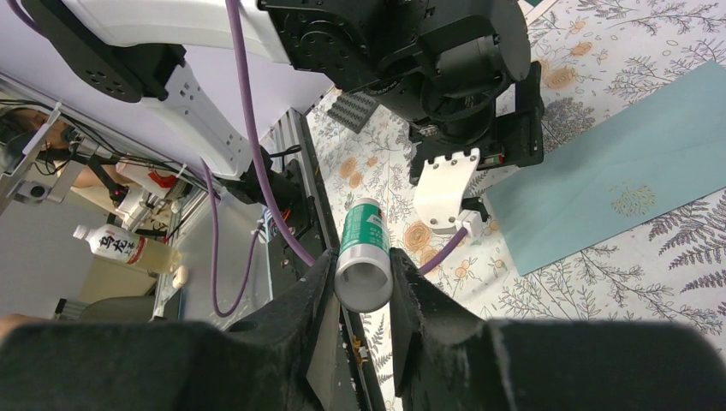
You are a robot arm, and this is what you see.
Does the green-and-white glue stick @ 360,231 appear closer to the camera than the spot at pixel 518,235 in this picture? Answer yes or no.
Yes.

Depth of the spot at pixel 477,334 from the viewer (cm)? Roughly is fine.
3 cm.

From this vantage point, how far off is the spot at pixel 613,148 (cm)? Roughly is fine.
34 cm.

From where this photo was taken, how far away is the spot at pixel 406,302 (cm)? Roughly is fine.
9 cm.

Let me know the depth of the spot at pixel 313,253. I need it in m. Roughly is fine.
0.57 m.

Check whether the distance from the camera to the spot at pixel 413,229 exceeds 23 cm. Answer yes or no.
Yes.

